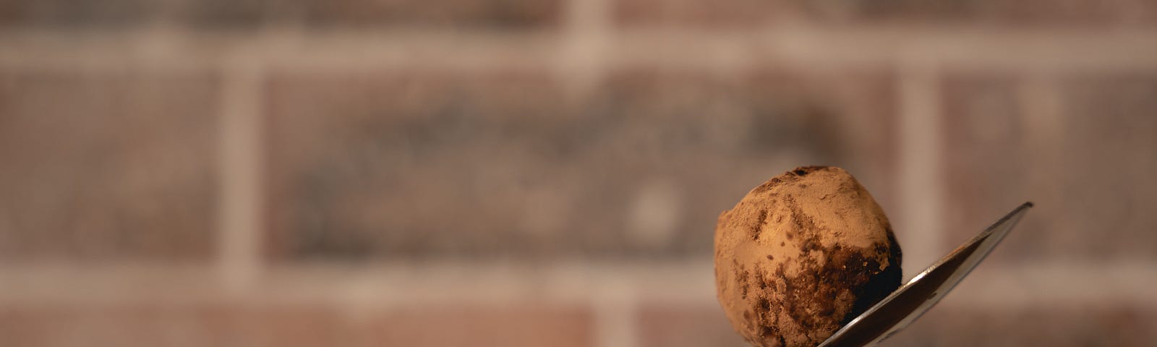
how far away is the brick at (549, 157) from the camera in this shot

0.363 m

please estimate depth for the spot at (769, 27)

0.361 m

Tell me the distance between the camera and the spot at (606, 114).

0.362 m

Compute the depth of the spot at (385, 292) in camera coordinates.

0.362 m

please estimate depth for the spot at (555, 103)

0.363 m

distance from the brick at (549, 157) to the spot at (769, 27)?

0.085 m

